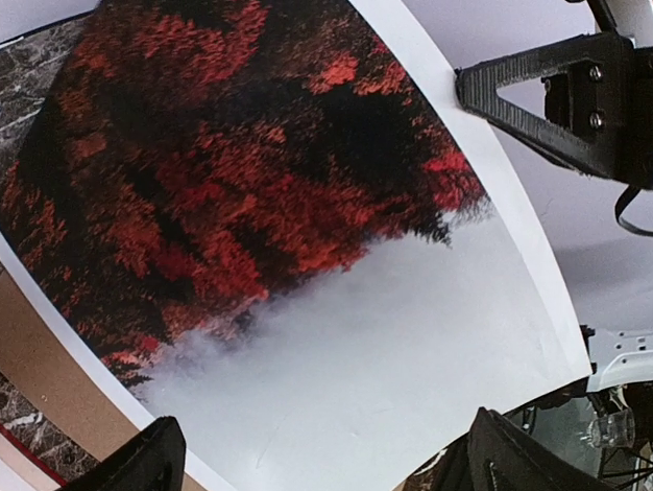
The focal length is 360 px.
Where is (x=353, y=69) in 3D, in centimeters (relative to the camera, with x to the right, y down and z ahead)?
(1.2, -7.5, 14.0)

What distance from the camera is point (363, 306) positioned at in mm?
185

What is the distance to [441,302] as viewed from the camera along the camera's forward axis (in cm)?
17.9

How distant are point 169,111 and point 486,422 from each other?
0.601 feet

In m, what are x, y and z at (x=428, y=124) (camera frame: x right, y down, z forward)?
(0.044, -0.052, 0.145)

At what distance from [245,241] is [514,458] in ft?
0.483

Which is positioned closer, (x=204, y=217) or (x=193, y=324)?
(x=204, y=217)

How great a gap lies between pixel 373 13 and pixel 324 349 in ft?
0.560

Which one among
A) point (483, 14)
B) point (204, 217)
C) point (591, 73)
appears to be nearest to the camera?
point (591, 73)

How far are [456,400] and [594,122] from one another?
0.581 feet

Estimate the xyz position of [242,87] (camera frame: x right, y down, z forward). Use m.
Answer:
(-0.038, -0.072, 0.150)

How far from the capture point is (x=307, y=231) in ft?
0.559

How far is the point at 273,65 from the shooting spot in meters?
0.145

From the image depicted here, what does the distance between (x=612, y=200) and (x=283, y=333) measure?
0.514 metres

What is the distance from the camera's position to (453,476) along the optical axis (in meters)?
0.338

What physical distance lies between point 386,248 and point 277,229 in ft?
0.174

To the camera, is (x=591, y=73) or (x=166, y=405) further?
(x=166, y=405)

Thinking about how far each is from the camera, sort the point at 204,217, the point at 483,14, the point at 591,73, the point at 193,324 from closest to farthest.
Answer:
the point at 591,73 < the point at 204,217 < the point at 193,324 < the point at 483,14

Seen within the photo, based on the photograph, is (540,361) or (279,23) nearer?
(279,23)

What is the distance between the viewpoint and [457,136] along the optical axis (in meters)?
0.144

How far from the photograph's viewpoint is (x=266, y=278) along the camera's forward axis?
0.182 metres

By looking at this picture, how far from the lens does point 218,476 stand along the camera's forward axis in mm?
221

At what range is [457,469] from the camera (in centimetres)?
34.6
